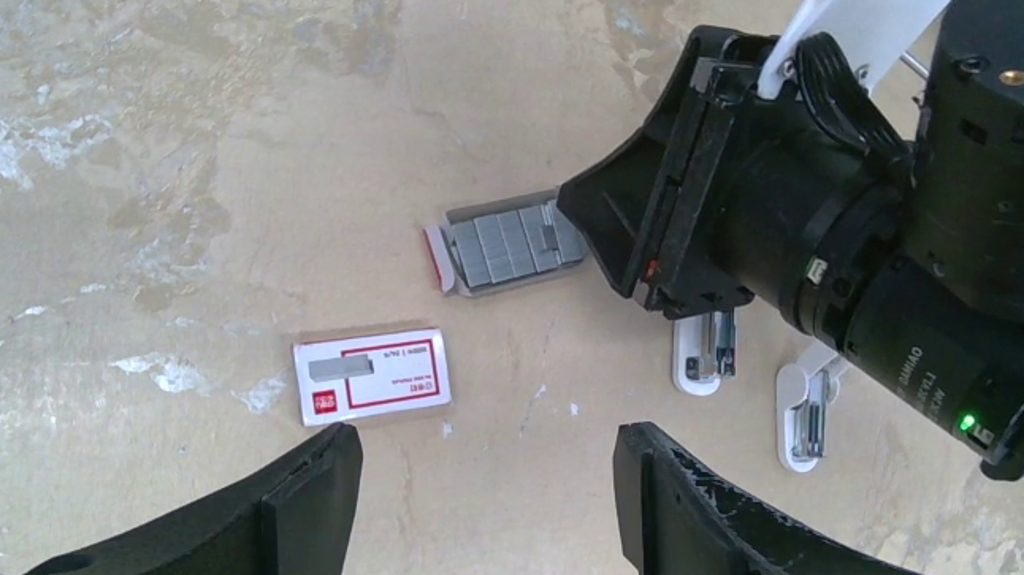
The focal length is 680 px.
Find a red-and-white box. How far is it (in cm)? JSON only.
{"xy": [370, 376], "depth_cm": 31.1}
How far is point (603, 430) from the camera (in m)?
0.373
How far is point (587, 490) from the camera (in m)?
0.366
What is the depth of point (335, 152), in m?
0.332
